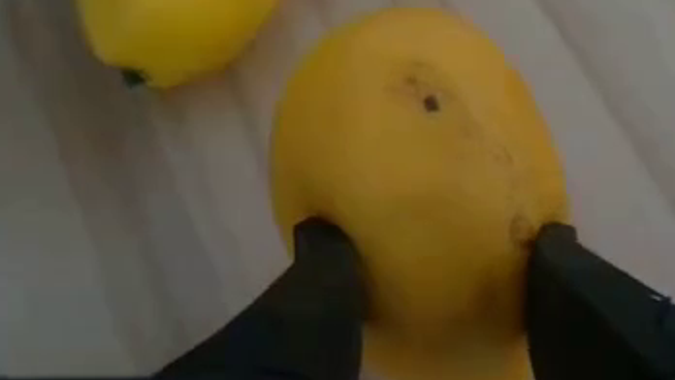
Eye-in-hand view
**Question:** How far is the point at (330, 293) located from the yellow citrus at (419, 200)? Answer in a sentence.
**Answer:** The point at (330, 293) and the yellow citrus at (419, 200) sit about 25 millimetres from each other.

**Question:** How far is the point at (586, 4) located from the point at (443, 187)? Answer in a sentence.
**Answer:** The point at (586, 4) and the point at (443, 187) sit about 113 millimetres from each other.

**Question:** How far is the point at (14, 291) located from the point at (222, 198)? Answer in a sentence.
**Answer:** The point at (14, 291) and the point at (222, 198) sit about 55 millimetres from each other.

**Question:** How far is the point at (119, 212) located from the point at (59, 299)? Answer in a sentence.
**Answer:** The point at (119, 212) and the point at (59, 299) sit about 25 millimetres from each other.

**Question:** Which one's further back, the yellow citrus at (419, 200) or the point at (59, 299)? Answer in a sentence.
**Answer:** Of the yellow citrus at (419, 200) and the point at (59, 299), the one with the larger depth is the point at (59, 299).

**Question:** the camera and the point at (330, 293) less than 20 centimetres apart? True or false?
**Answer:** true

